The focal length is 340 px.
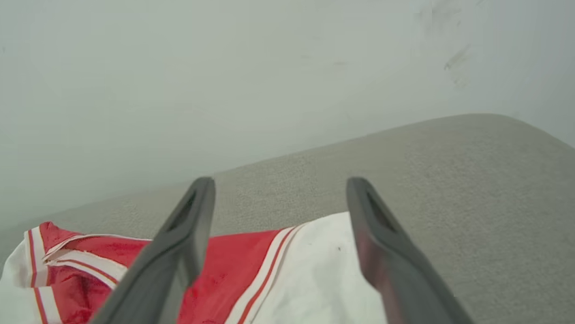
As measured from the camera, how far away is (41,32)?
1.693ft

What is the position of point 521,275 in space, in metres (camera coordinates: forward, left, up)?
(0.236, -0.166, -0.081)

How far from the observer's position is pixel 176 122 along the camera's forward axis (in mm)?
601

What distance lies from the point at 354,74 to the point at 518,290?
0.434m

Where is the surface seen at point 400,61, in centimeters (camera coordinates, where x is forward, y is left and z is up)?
(58.1, -19.3, 17.4)

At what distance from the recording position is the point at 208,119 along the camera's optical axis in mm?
603

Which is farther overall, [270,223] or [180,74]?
[180,74]

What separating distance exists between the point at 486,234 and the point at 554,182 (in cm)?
10.4

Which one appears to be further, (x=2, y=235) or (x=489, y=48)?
(x=489, y=48)

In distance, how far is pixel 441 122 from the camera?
0.463 meters

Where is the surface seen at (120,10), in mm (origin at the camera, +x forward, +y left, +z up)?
(512, 265, 239)

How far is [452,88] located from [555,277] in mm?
450

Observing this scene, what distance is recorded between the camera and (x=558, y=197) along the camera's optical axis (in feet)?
0.962

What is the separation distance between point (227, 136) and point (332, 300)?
44.6 centimetres

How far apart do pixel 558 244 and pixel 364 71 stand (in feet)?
1.330

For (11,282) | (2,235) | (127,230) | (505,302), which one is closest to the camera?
(505,302)

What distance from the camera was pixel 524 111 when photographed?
0.642 meters

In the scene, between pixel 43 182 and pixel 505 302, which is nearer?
pixel 505 302

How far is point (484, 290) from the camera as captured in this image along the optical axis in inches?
9.09

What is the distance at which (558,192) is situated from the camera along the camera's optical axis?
0.981 feet

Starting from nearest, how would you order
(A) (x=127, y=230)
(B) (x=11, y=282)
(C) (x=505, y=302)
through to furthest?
(C) (x=505, y=302) < (B) (x=11, y=282) < (A) (x=127, y=230)

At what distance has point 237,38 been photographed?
1.783 ft

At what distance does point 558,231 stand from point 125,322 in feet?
1.046
